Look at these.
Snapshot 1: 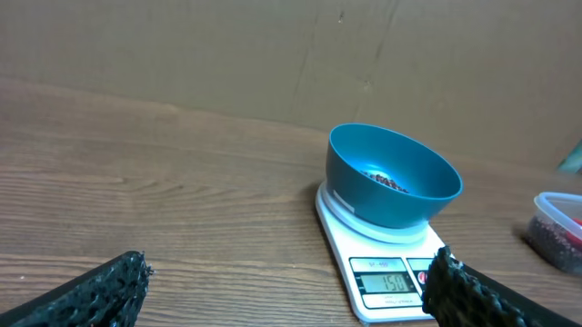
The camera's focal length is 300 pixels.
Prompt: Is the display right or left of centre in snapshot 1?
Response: Right.

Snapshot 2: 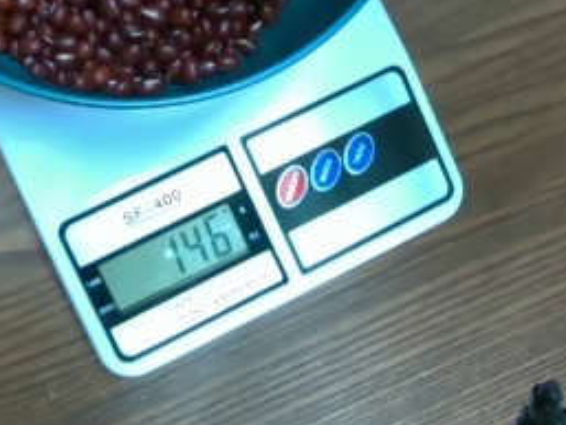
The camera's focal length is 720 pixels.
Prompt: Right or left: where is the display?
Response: Left.

